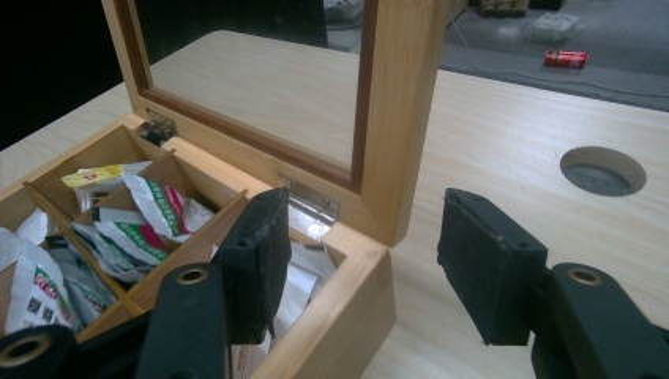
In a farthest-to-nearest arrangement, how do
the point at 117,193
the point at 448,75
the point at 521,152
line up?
the point at 448,75 → the point at 521,152 → the point at 117,193

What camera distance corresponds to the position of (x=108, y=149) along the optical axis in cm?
24.3

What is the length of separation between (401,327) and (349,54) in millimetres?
144

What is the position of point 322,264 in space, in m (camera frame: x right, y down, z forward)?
(-0.005, 0.034, 0.155)

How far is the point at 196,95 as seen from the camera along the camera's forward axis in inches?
8.25

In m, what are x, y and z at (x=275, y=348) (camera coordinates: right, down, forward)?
(-0.020, 0.055, 0.119)

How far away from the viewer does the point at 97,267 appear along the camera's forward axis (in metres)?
0.155

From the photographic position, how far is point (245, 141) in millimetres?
180

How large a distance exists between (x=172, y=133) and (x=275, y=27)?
0.107 m

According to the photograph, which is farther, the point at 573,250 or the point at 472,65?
the point at 472,65

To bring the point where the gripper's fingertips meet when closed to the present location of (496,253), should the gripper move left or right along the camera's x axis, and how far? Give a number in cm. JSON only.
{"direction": "right", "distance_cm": 2.6}

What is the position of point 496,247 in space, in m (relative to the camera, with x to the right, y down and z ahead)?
(0.035, 0.012, 0.073)

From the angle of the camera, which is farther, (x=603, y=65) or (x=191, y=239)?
(x=603, y=65)

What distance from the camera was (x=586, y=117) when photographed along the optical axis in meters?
0.276

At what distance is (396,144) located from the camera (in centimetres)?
11.9

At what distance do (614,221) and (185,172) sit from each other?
270 millimetres

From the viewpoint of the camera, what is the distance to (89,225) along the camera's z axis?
0.181m

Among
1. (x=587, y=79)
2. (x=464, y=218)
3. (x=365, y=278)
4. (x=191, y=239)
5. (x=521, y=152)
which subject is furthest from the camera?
(x=587, y=79)

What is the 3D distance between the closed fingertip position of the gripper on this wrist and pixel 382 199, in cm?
2.4

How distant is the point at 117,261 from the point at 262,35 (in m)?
0.128

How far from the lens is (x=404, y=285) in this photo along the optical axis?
206 millimetres

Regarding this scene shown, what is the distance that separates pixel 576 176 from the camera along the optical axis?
0.828ft

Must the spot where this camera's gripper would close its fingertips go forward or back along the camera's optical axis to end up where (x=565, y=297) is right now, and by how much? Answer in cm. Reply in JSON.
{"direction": "back", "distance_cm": 5.2}

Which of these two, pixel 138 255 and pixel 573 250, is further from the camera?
pixel 573 250

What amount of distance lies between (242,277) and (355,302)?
7.6cm

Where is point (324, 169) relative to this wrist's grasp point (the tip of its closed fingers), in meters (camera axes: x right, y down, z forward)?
(-0.013, -0.015, 0.038)

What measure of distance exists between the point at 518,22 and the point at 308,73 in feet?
6.409
